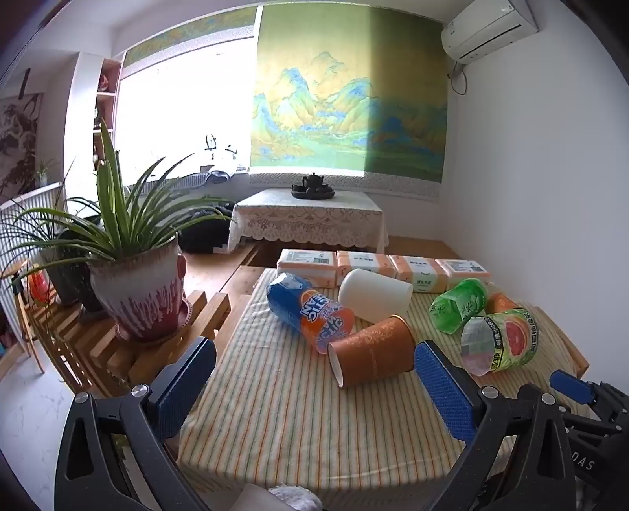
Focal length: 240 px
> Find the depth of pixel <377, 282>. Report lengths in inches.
Roughly 13.5 in
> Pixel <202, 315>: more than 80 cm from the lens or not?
Nope
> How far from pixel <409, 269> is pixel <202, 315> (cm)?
Roughly 39.7 cm
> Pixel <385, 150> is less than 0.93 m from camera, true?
Nope
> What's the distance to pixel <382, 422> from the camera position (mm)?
Roughly 208 mm
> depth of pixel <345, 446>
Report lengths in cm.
Roughly 18.4 cm
